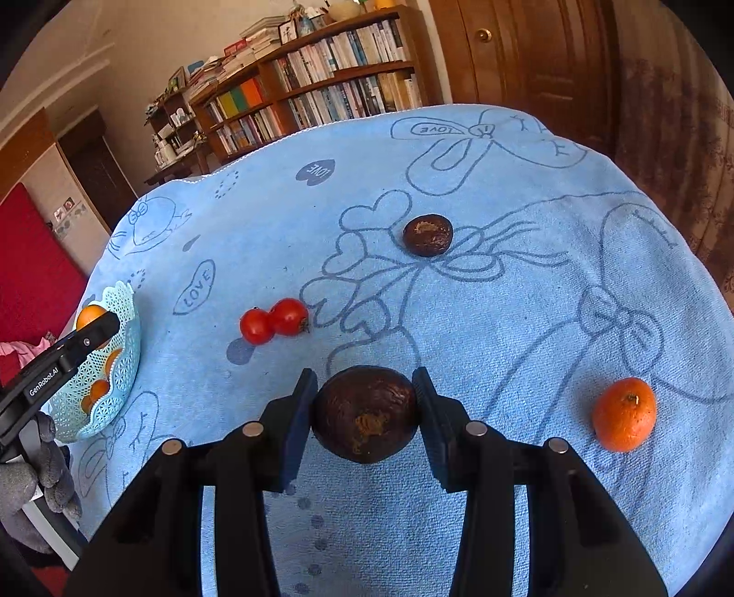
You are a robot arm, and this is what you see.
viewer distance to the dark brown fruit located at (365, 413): 96 millimeters.
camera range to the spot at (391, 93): 1000 millimeters.
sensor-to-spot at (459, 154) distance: 302 millimeters.
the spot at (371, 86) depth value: 1011 millimeters.
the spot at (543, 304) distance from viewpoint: 162 millimeters.
